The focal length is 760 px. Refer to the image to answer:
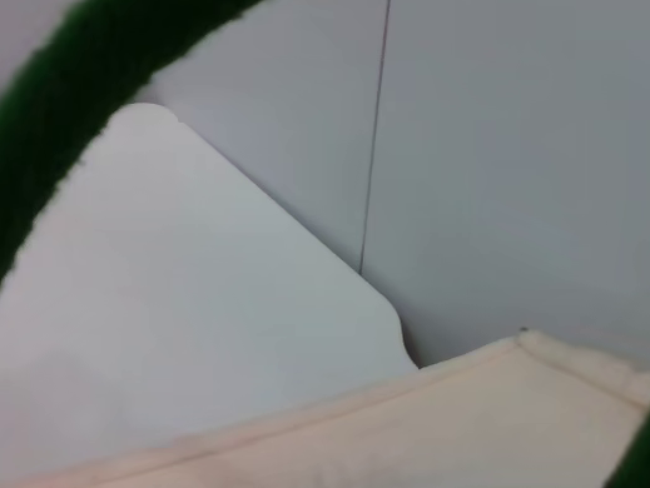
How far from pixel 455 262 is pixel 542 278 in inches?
2.47

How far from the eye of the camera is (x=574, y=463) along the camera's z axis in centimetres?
35.0

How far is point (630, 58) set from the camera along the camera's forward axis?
0.958 ft

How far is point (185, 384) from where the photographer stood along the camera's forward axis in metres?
0.417

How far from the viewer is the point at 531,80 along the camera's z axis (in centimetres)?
33.6

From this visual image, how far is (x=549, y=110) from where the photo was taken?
33.1 cm

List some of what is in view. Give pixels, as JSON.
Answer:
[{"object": "green handle", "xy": [38, 152]}]

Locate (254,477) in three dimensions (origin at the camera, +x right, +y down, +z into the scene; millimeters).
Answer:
(-32, 108, 351)

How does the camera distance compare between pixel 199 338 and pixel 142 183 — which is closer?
pixel 199 338

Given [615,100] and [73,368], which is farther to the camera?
[73,368]

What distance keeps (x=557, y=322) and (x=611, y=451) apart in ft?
0.207

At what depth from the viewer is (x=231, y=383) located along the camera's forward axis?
419 millimetres

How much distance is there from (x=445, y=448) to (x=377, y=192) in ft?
0.536

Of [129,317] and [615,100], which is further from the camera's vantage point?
[129,317]

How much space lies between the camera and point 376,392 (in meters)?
0.398

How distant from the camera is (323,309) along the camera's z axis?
1.565 feet

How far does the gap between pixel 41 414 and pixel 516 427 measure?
241 mm

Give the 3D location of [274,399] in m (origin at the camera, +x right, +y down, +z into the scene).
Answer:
(-0.027, 0.085, 0.410)
